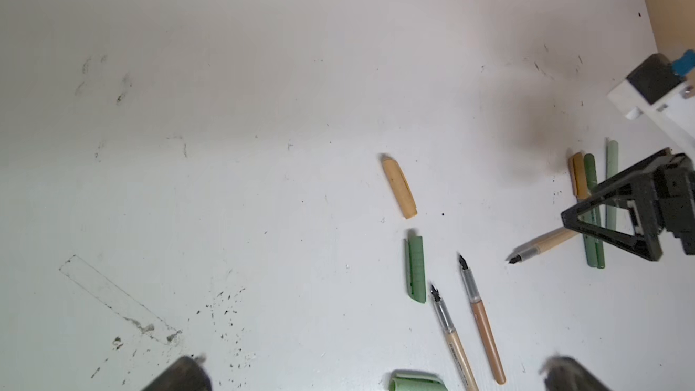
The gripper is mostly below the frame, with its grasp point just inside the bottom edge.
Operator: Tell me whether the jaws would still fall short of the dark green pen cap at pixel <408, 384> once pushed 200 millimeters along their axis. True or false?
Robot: false
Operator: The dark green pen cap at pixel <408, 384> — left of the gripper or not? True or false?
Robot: false
